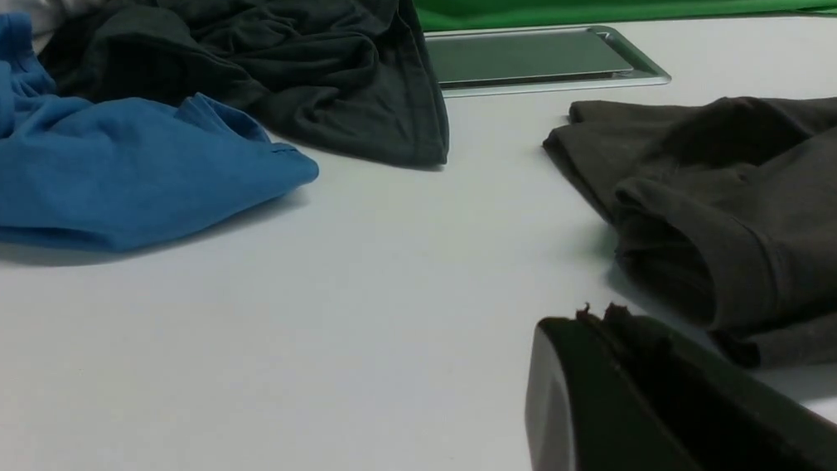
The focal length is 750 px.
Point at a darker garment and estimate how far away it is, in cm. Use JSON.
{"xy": [307, 57], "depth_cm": 52.1}
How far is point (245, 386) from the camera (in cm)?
31.5
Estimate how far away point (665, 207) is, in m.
0.347
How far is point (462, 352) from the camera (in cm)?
32.8
